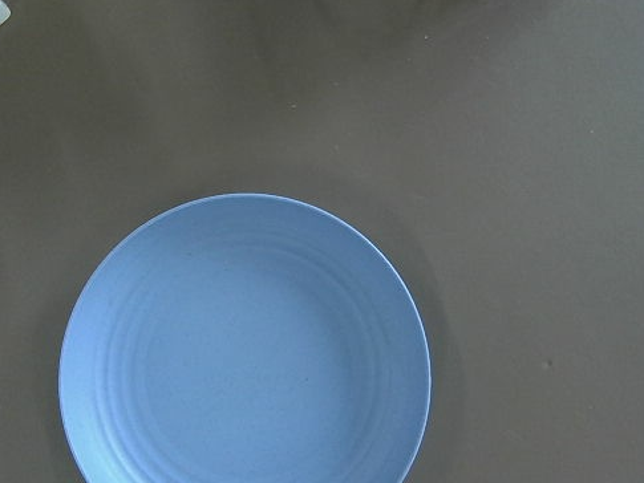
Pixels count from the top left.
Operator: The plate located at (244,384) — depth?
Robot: It's roughly 39.6 centimetres from the lens.
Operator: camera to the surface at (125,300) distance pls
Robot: 39.1 centimetres, roughly.
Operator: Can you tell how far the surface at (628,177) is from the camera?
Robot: Estimated at 41.9 centimetres.
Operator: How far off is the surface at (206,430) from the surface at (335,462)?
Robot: Roughly 8.5 centimetres.
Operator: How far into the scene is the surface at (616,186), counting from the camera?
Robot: About 41.8 centimetres.
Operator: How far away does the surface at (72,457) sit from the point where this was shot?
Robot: The depth is 39.3 centimetres.
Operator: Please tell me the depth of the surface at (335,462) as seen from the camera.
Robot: It's 38.8 centimetres away.
